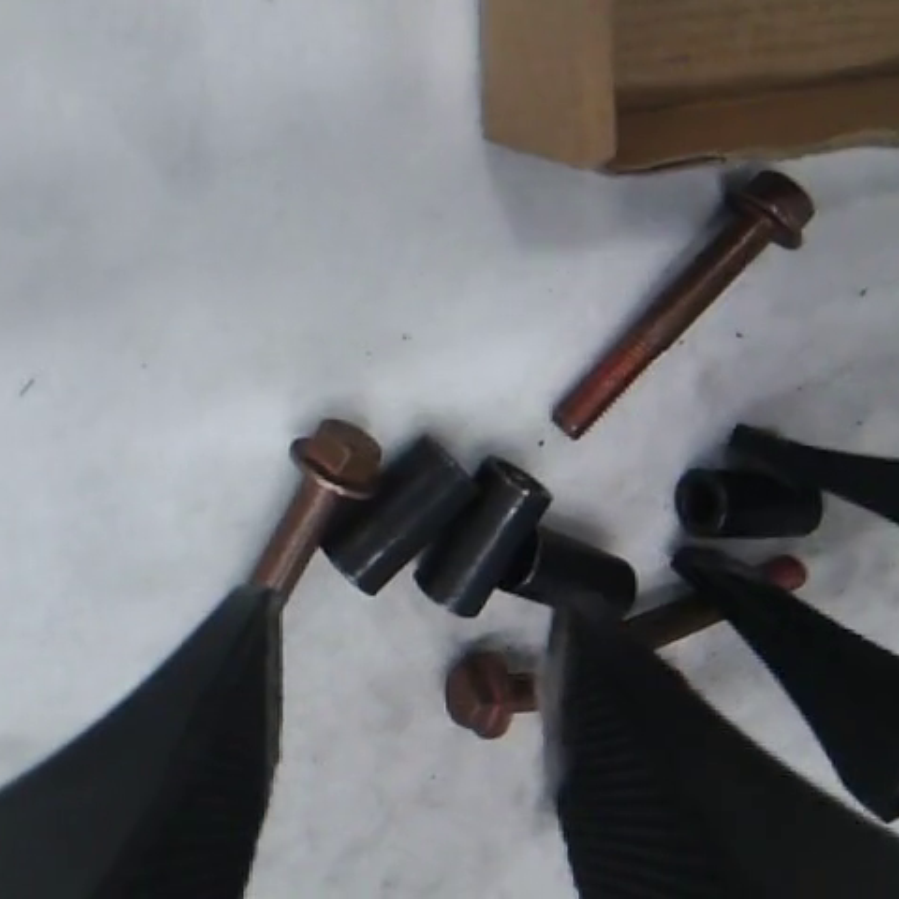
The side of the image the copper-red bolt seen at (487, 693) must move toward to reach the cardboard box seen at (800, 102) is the right.
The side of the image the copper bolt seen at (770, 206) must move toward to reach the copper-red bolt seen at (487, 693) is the left.
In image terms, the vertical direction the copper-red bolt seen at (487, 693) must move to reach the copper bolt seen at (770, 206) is up.
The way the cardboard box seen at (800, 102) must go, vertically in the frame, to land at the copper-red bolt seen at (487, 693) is down.
